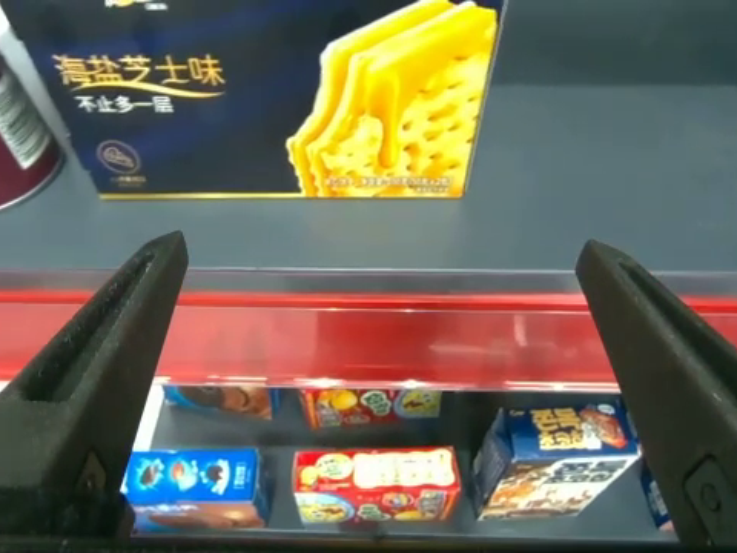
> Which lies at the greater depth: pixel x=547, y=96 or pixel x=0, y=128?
Pixel x=547, y=96
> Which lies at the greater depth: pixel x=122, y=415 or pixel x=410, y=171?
Pixel x=410, y=171
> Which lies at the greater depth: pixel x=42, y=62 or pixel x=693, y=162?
Pixel x=693, y=162
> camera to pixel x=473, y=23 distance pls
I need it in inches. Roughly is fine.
7 inches
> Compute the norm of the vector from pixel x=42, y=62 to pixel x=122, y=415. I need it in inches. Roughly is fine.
6 inches
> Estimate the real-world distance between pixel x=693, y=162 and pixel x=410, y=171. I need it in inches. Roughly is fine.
5 inches
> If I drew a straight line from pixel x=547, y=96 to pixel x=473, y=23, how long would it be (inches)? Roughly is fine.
5 inches
